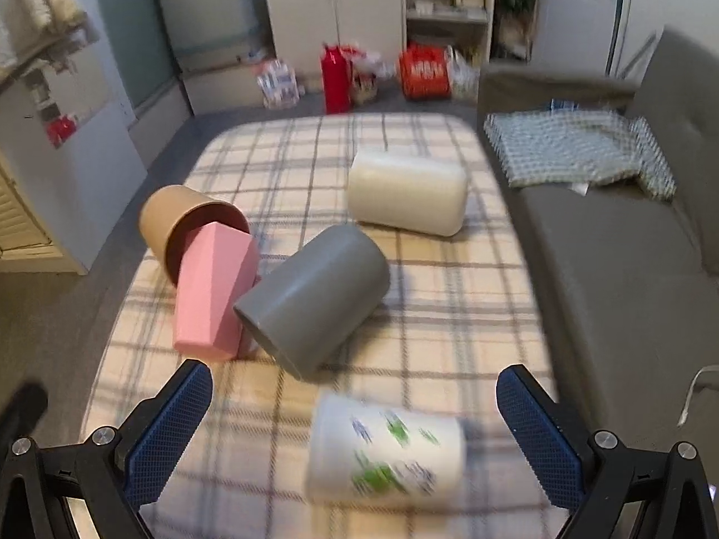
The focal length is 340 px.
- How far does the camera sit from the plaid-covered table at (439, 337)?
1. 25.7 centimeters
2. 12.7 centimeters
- 1
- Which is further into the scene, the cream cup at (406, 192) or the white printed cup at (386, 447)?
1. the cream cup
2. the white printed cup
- 1
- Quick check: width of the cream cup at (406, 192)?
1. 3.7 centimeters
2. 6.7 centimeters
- 2
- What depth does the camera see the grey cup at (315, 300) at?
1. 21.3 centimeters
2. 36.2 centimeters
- 1
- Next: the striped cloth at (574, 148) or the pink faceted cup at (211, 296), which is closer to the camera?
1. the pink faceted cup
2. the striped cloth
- 1
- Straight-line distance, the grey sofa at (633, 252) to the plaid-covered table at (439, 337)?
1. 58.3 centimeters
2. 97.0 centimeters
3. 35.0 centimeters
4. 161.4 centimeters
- 1
